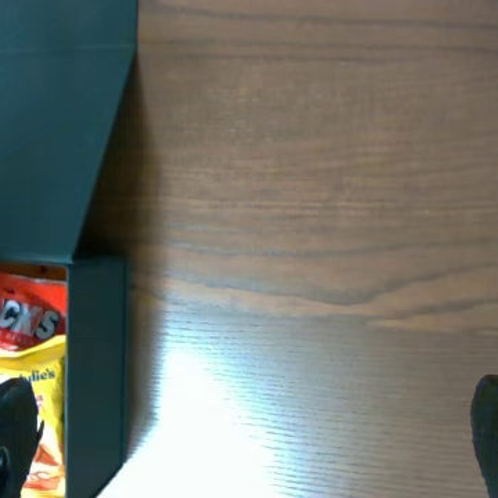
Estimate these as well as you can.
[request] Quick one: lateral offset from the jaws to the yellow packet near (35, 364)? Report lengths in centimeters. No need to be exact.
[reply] That's 14 centimeters left.
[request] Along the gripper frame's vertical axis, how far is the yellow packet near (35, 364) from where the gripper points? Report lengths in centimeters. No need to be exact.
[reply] It's 12 centimeters down in the gripper's frame.
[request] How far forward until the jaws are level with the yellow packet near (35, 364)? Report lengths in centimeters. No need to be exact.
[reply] Still 16 centimeters.
